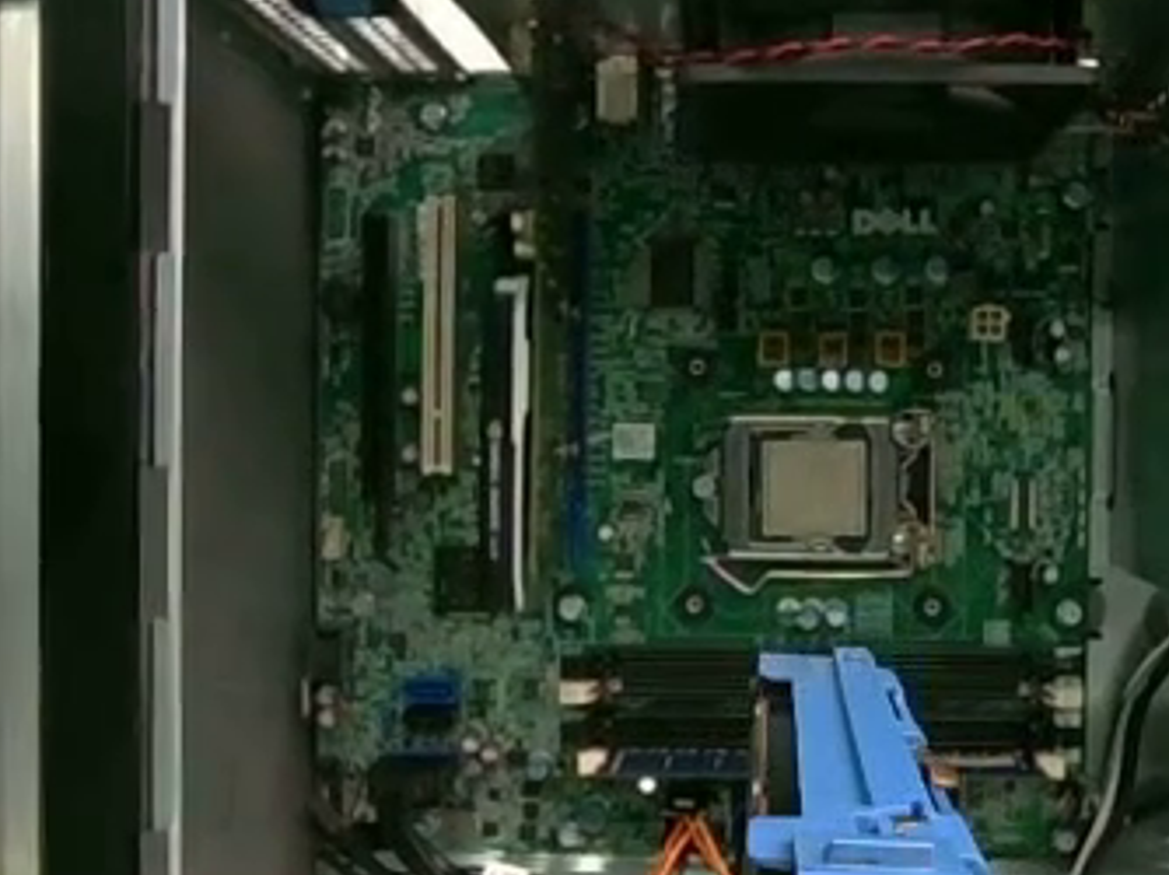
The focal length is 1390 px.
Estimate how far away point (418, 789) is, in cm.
40.3
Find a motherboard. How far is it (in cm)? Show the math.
Pixel: (680, 407)
Opposite edges: (322, 456), (1088, 461)
Span in the image = sqrt((1088 - 322)^2 + (461 - 456)^2) = 766 px
Actual span: about 24.1 cm
Distance = focal length * actual span / span in the image = 1390 * 24.1 / 766 = 43.7 cm
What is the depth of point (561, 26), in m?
0.351
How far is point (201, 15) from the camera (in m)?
0.315
